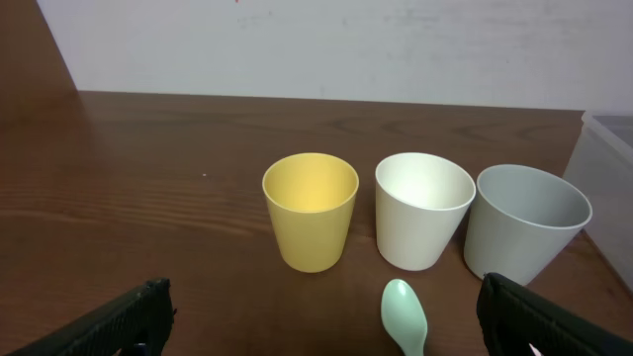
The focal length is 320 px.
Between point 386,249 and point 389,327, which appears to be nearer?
point 389,327

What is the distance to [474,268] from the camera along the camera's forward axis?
0.903 feet

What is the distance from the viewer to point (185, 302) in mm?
258

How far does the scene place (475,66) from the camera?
1.734 ft

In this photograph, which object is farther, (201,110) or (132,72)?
(132,72)

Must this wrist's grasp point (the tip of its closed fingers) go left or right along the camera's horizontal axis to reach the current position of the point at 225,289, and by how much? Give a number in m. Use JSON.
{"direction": "left", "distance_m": 0.078}

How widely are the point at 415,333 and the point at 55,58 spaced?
2.385 ft

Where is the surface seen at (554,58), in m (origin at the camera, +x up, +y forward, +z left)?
(0.193, 0.511, -0.379)

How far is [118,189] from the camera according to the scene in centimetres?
37.7

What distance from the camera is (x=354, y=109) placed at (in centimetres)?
55.8

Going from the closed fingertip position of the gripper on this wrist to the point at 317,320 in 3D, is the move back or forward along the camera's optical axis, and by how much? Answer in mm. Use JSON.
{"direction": "forward", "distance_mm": 151}

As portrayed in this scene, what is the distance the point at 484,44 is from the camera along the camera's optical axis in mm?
506

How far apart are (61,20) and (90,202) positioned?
0.400 metres

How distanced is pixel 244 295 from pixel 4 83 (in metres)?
0.554

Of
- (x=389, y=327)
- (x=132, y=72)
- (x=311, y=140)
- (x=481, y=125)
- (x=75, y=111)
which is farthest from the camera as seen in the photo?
(x=132, y=72)

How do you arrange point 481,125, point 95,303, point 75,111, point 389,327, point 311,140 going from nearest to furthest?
1. point 389,327
2. point 95,303
3. point 311,140
4. point 481,125
5. point 75,111

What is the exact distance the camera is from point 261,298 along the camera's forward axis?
10.30 inches

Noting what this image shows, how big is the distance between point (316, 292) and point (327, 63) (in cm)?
40.5

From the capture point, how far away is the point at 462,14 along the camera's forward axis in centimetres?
48.4

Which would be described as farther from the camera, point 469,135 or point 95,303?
point 469,135

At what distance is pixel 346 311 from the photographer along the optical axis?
0.826 ft

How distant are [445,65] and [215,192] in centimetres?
42.0

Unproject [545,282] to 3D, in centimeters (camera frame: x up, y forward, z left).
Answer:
(-8.9, 27.3, -19.5)

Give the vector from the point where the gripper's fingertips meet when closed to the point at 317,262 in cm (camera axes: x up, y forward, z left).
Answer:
(-3.7, 17.7, 0.0)

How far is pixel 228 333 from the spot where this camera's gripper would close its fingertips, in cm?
17.6

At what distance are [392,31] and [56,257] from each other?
20.41 inches

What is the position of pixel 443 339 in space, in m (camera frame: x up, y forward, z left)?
(-0.118, 0.234, -0.092)
